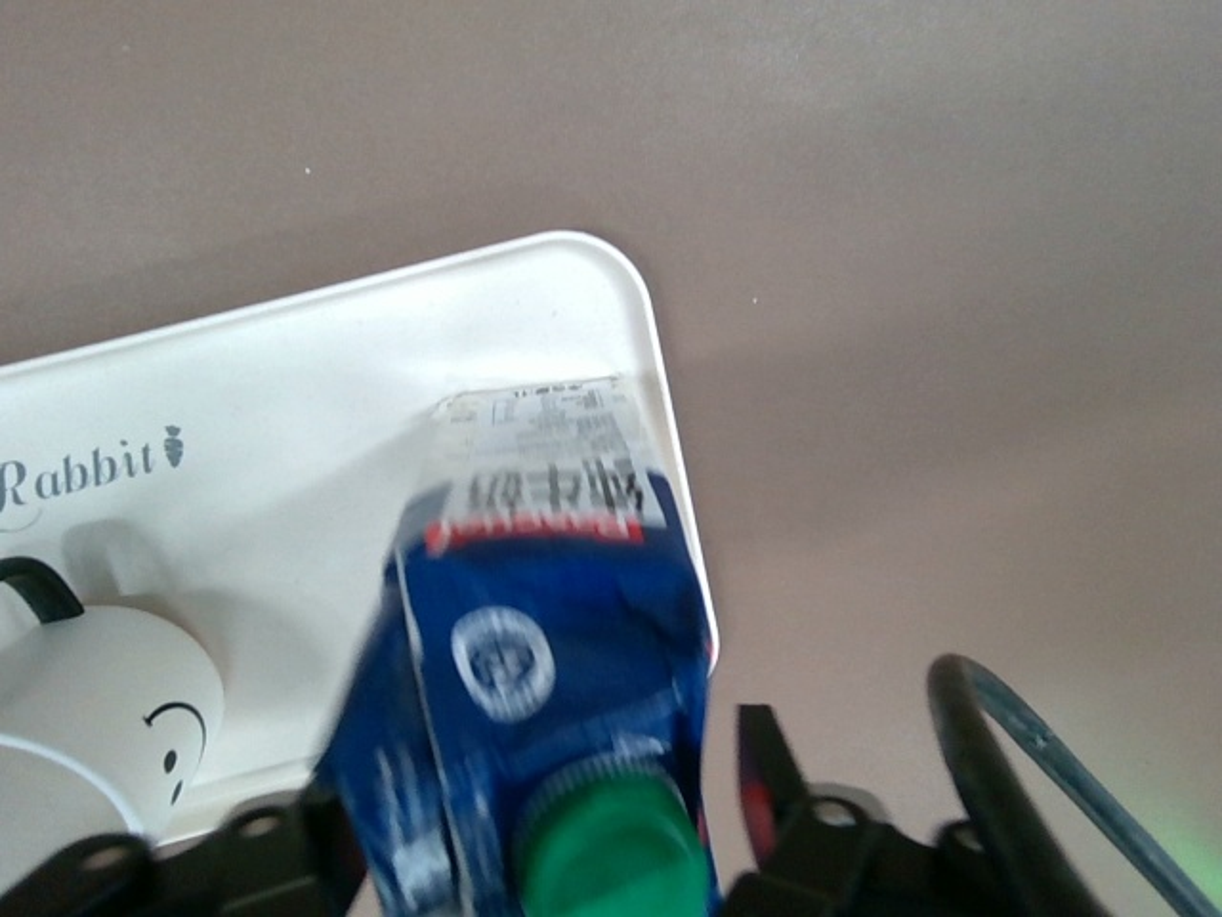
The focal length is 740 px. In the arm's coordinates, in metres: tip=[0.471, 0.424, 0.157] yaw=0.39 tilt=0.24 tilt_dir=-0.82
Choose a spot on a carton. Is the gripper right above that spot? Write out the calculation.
Carton: at (543, 788)
Where the gripper would land: (553, 480)
Error right in the image ≈ -0.005 m
Error up in the image ≈ 0.026 m (as if seen from straight overhead; perspective puts the point's pixel below the landing spot)
Image right, in the arm's axes = (cos(yaw), sin(yaw)) = (cos(0.39), sin(0.39)) = (0.925, 0.380)
Image up, in the arm's axes = (-sin(yaw), cos(yaw)) = (-0.380, 0.925)
Move = error right × image right + error up × image up = -0.005 × (0.925, 0.380) + 0.026 × (-0.380, 0.925) = (-0.015, 0.022) m
New position = tip + move = (0.471, 0.424) + (-0.015, 0.022) = (0.456, 0.446) m
Length of the move = √((-0.015)² + 0.022²) = 0.027 m
Lined up (within 0.02 m)? 0.027 ≥ 0.02, so no
